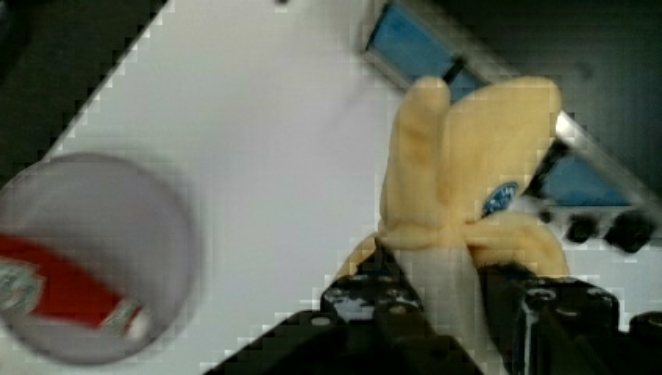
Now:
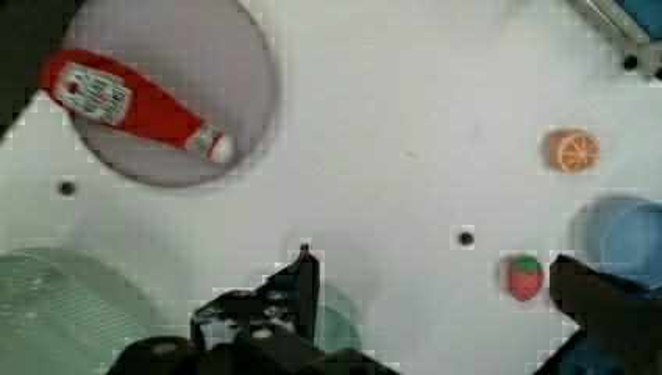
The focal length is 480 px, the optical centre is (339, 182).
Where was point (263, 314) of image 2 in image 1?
on the gripper
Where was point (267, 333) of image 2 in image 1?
on the gripper
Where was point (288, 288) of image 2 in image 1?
on the gripper
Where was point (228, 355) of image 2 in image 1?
on the gripper
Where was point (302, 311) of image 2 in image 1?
on the gripper
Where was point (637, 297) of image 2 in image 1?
on the gripper
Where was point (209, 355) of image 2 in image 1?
on the gripper
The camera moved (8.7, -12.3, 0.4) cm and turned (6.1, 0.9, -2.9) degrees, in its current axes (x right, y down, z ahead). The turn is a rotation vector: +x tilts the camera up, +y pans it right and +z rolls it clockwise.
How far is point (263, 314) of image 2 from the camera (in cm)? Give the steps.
In image 1: it moves with the camera, so can't triangulate
Depth by eye ≈ 11.1 cm
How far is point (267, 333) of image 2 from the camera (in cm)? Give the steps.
In image 1: it moves with the camera, so can't triangulate
Depth by eye ≈ 10.1 cm
